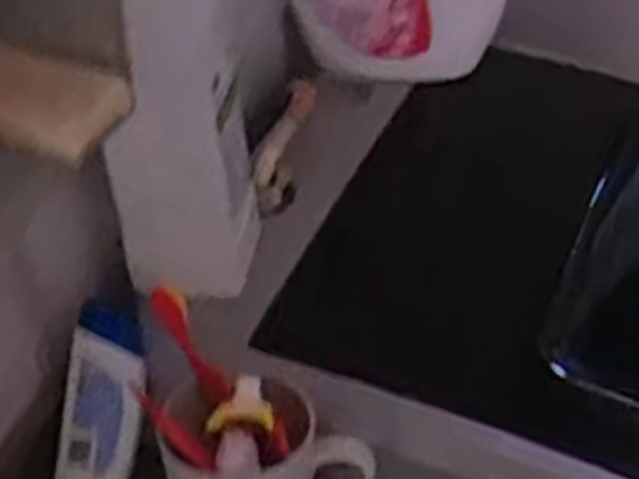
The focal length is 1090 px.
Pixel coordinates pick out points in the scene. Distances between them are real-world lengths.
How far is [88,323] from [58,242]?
6.0 centimetres

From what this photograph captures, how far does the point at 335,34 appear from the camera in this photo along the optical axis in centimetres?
95.2

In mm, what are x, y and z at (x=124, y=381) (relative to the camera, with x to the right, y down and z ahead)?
(-124, 90, 691)

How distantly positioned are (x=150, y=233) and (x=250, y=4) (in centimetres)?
30.1

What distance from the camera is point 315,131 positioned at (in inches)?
40.26

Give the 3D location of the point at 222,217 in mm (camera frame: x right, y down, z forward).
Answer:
(-61, -14, 688)

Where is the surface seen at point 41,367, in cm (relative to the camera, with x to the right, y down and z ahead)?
(-16.9, 7.7, 66.1)

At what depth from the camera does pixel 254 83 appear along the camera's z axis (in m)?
0.963

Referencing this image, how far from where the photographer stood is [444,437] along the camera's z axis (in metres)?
0.664

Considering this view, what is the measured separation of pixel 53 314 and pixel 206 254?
0.102m

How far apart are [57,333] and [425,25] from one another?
1.445 ft

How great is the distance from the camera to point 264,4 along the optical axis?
0.919 meters

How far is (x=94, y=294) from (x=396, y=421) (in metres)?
0.206

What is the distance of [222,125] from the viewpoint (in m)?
0.641

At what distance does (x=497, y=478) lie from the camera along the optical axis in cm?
65.5

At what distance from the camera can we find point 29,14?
497mm

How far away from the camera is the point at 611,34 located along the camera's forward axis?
167.3 cm

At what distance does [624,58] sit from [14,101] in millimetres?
1466
